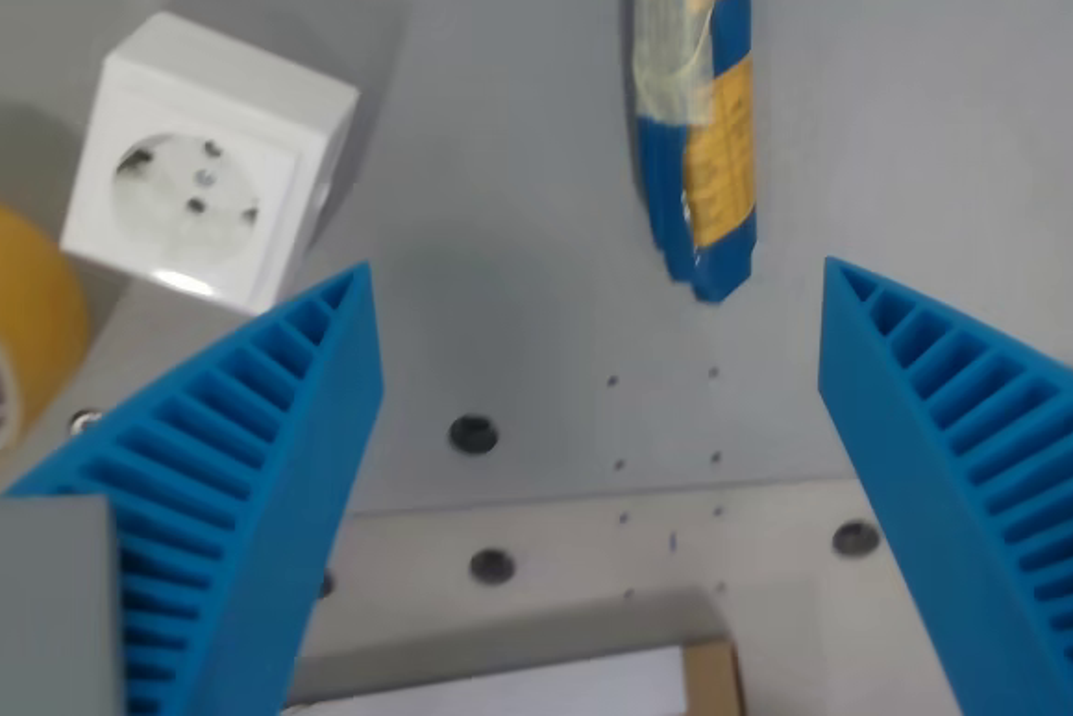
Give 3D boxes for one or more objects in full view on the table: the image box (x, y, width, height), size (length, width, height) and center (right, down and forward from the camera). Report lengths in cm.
- white power socket: [61, 13, 298, 300]; [6.5, 6.4, 5.0]; [-9.4, -5.9, 33.9] cm

